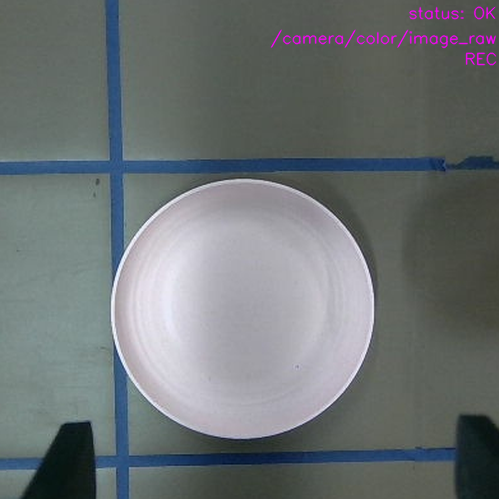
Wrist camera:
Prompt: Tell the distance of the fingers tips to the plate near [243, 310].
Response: 12.3 inches.

